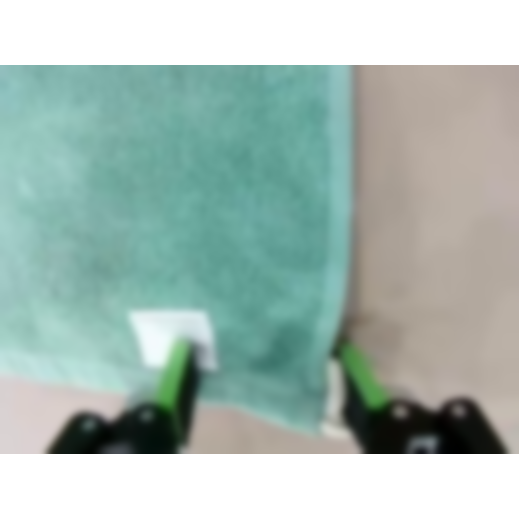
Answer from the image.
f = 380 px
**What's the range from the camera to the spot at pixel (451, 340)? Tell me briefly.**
I'd say 141 millimeters.

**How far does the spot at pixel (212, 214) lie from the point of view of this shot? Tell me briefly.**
Maybe 130 millimeters.

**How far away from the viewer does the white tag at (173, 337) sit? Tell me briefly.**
It's roughly 151 millimeters from the lens.

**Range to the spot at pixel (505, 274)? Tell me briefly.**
128 millimeters, roughly.

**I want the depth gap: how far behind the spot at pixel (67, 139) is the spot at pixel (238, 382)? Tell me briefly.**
Just about 32 millimeters.

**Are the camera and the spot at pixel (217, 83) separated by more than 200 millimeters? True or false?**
false

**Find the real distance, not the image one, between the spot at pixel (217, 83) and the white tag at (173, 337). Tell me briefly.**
Around 98 millimeters, point to point.

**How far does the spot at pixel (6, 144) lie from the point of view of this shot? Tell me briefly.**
Depth: 127 millimeters.

